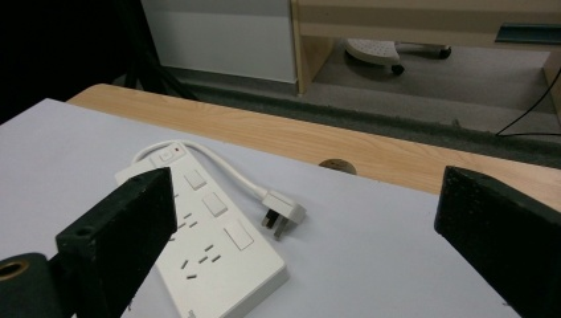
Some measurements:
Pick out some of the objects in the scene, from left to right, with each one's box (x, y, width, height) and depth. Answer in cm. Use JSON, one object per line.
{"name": "wooden desk", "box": [69, 85, 492, 126], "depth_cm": 34.6}
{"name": "white power strip", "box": [116, 143, 172, 175], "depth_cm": 23.5}
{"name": "wooden desk", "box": [291, 0, 270, 93], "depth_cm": 108.8}
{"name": "office chair base", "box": [345, 38, 60, 38], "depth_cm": 165.5}

